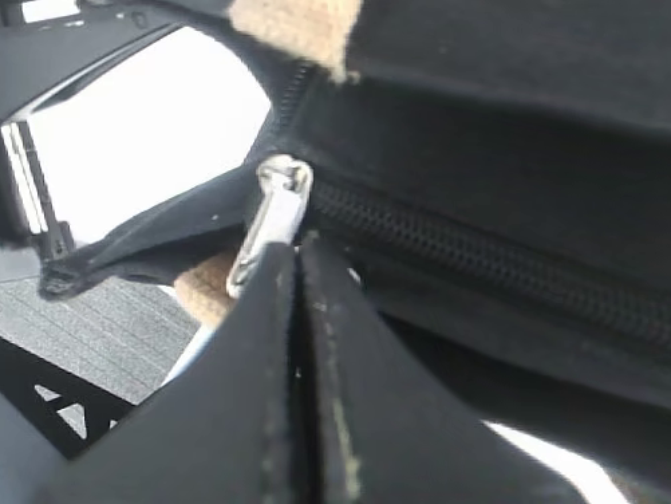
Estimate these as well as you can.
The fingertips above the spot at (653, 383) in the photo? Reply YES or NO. YES
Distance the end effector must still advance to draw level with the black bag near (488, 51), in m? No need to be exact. about 0.02 m
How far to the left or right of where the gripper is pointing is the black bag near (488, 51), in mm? right by 36 mm
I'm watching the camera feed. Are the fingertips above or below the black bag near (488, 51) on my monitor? below
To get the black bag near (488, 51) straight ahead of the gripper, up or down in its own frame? up
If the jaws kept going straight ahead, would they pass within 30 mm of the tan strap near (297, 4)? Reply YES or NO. NO
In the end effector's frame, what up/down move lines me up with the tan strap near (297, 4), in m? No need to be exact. up by 0.05 m
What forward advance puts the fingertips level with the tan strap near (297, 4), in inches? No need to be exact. about 1 in
